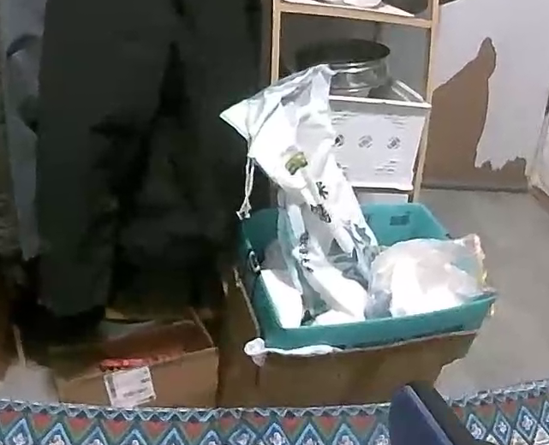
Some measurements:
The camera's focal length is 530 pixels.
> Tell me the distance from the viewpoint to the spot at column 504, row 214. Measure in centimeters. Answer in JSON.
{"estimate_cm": 182.6}
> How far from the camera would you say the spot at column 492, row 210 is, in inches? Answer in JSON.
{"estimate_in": 72.6}
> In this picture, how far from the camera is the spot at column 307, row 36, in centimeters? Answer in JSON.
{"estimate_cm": 109.1}
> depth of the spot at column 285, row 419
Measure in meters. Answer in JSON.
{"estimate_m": 0.473}
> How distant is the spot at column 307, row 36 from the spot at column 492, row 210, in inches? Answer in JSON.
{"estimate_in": 43.8}
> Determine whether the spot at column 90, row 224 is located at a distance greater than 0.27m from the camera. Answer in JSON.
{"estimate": true}
